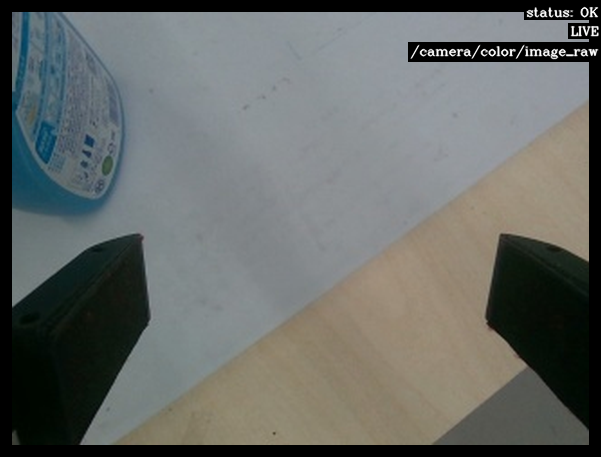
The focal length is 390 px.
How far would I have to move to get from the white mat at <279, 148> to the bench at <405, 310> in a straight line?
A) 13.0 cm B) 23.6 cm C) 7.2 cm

A)

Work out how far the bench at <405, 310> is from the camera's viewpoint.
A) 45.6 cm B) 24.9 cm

B)

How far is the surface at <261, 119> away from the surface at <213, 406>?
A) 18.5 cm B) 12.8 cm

A)

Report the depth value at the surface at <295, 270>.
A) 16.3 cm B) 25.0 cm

B)

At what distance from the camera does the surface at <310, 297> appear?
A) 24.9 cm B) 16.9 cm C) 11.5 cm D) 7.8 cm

A)

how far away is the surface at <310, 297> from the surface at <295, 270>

1.9 cm

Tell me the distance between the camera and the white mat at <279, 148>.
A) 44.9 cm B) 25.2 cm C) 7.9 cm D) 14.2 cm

B)

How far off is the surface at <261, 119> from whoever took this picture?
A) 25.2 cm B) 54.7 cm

A)

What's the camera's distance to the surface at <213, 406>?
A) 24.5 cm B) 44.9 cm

A)

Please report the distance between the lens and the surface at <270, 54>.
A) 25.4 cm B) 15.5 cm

A)

